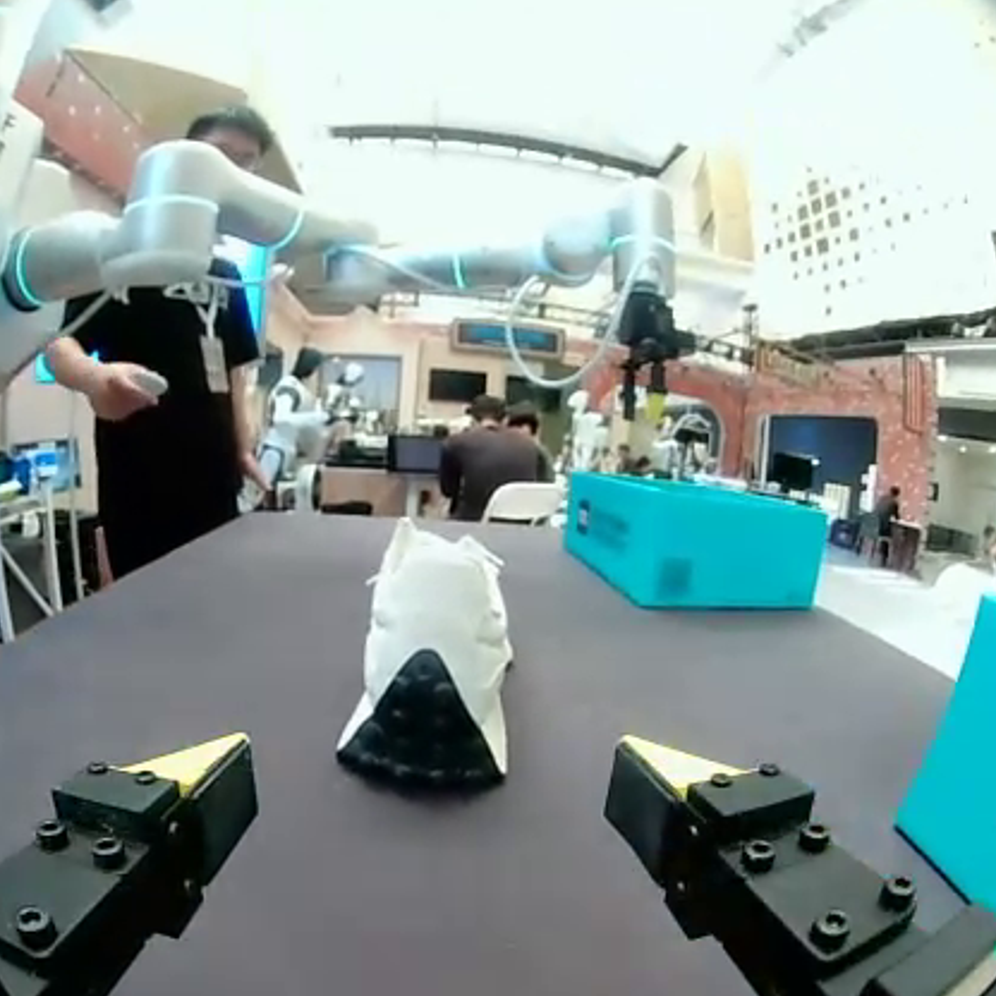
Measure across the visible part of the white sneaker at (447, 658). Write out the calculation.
Actual span ≈ 7.2 cm
Edges: (365, 642), (505, 670)
Span in the image = √((505 - 365)² + (670 - 642)²) = 143 px
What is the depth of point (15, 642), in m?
0.332
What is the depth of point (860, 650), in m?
0.427
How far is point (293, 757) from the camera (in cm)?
26.1
